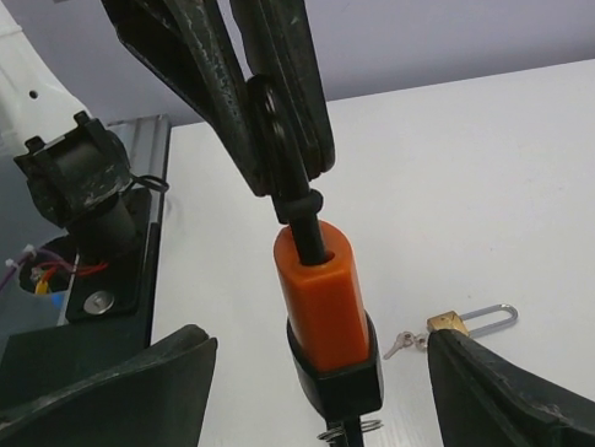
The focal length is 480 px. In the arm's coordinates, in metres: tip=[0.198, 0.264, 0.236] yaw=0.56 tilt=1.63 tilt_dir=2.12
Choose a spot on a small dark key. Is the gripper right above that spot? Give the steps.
Small dark key: pixel (351, 434)
Spot straight below the gripper: (320, 336)
Error right in the image ~ 0.008 m
Error up in the image ~ -0.025 m
Image right, in the arm's axes = (cos(yaw), sin(yaw)) = (cos(0.56), sin(0.56)) = (0.847, 0.531)
Image up, in the arm's axes = (-sin(yaw), cos(yaw)) = (-0.531, 0.847)
Move = error right * image right + error up * image up = 0.008 * (0.847, 0.531) + (-0.025) * (-0.531, 0.847) = (0.020, -0.017) m
Target = tip + move = (0.198, 0.264) + (0.020, -0.017) = (0.218, 0.247) m
Length of the move = sqrt(0.020**2 + (-0.017)**2) = 0.026 m
Lined up (within 0.02 m)? 0.026 >= 0.02, so no
